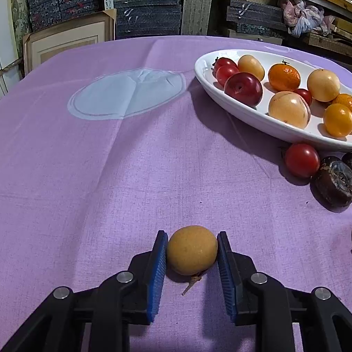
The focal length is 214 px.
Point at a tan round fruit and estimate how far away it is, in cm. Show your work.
Location: (191, 250)
Endpoints: (171, 236), (205, 271)
Span in pixels = sqrt((205 - 171)^2 + (271 - 236)^2) = 49 px
Real span: about 2.6 cm
Distance from the camera = focal length * real span / span in pixels = 214 * 2.6 / 49 = 11.4 cm
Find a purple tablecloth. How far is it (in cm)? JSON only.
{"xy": [87, 172], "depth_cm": 16.7}
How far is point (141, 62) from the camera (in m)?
0.35
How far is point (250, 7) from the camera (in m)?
0.92
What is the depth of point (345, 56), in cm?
100.9
